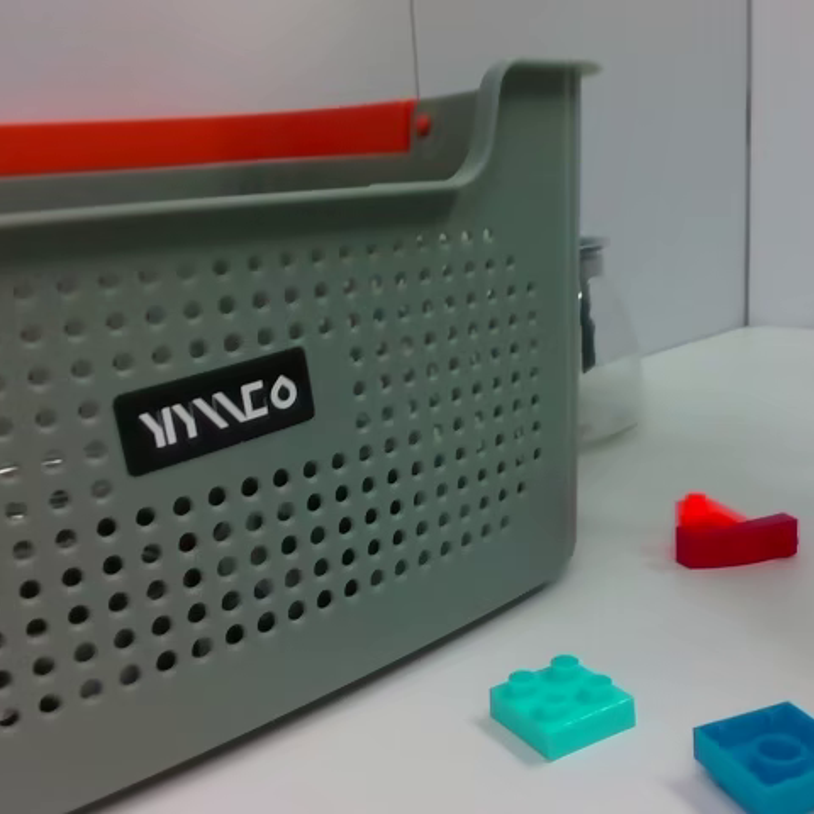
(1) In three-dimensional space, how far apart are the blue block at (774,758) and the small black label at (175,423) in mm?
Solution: 181
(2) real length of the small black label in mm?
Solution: 56
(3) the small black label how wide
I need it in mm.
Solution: 21
